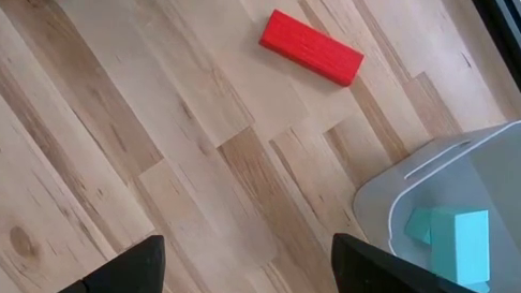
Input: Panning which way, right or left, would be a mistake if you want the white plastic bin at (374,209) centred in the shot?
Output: left
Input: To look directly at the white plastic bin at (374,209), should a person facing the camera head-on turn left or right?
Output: left
